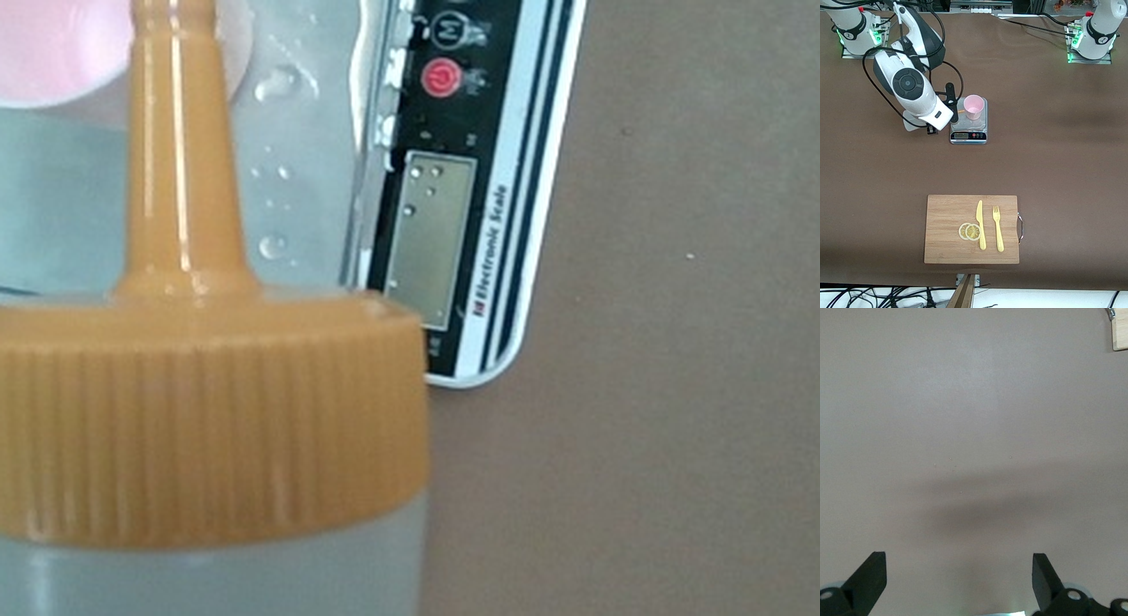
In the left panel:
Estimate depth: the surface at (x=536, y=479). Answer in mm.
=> 307
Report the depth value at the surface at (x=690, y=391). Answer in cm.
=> 30.1
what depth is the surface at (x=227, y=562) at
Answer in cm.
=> 7.1
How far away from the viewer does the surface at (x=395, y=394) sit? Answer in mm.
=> 250
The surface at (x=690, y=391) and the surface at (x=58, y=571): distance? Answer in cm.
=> 26.1
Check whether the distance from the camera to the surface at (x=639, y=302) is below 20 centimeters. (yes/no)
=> no
